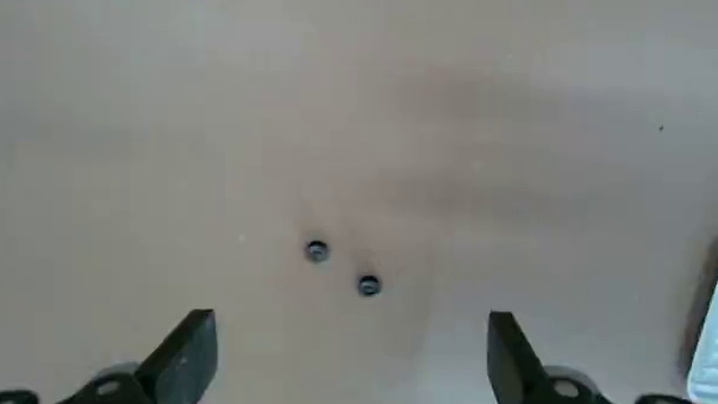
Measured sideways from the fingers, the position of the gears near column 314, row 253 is 2.4 inches left.
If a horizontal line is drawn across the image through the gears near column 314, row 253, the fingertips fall below it.
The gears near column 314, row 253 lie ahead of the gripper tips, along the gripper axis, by 11.5 inches.
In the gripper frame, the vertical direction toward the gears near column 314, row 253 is down.
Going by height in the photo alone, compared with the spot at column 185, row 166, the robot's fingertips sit lower.
